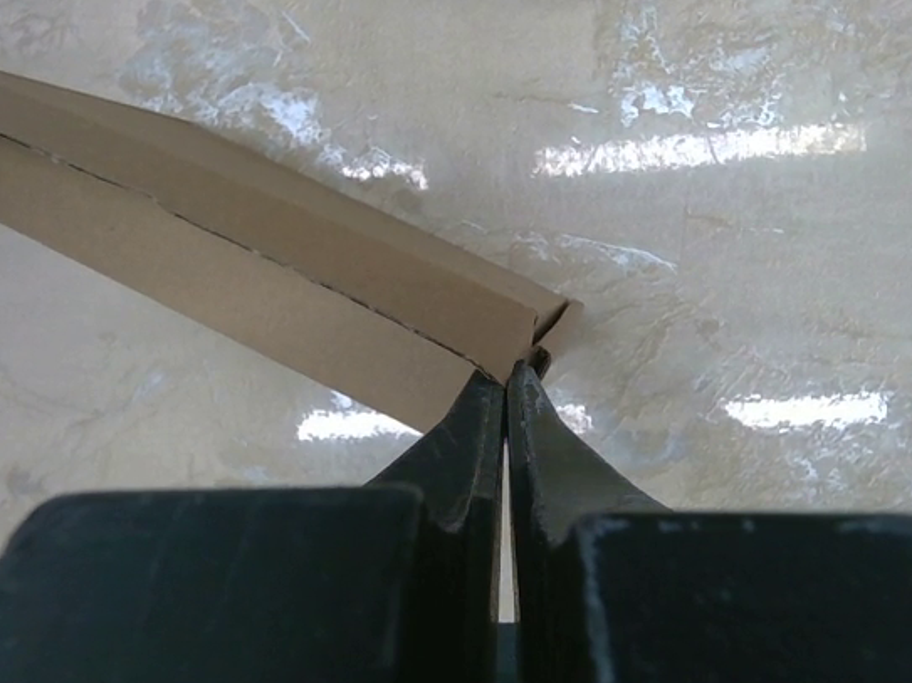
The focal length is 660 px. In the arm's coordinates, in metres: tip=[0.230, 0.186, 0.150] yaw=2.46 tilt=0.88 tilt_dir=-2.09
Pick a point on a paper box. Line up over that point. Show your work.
Paper box: at (246, 250)
Going straight down, the gripper lands at: (572, 338)
Error right in the picture ≈ -0.064 m
Error up in the picture ≈ 0.031 m
Picture right, in the arm's axes = (cos(yaw), sin(yaw)) = (cos(2.46), sin(2.46)) = (-0.777, 0.630)
Picture up, in the arm's axes = (-sin(yaw), cos(yaw)) = (-0.630, -0.777)
Move = error right * picture right + error up * picture up = -0.064 * (-0.777, 0.630) + 0.031 * (-0.630, -0.777) = (0.030, -0.064) m
New position = tip + move = (0.230, 0.186) + (0.030, -0.064) = (0.260, 0.122) m
Length of the move = sqrt(0.030^2 + (-0.064)^2) = 0.071 m
Lined up already (within 0.02 m)? 0.071 >= 0.02, so no
